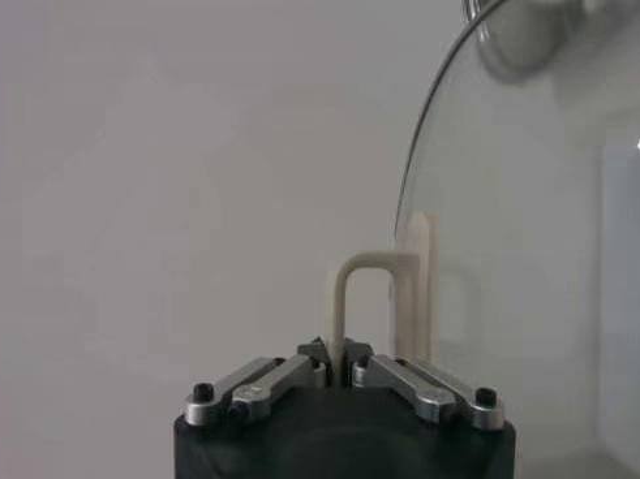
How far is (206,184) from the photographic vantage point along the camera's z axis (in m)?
0.561

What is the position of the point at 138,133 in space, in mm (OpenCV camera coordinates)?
(-238, -139, 558)

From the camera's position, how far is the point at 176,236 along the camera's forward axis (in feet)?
1.876

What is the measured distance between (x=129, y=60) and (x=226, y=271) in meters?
0.298

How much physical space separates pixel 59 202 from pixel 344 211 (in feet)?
1.265

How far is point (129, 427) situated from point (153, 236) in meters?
0.280

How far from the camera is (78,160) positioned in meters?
0.565

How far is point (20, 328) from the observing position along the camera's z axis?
1.960 feet

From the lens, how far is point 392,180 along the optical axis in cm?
54.6

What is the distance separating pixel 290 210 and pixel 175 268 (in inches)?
6.91

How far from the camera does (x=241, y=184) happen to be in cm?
55.9

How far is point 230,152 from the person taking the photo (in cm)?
55.5

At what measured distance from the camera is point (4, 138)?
562 mm

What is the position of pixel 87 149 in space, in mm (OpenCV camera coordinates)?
(-308, -120, 563)

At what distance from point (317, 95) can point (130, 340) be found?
417 mm

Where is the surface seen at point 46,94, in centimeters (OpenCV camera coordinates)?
(-35.9, -19.0, 55.4)

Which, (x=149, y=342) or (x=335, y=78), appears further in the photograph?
(x=149, y=342)

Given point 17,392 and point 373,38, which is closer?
point 373,38

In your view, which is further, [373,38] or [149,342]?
[149,342]

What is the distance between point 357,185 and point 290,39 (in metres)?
0.200

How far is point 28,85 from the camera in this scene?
553 mm
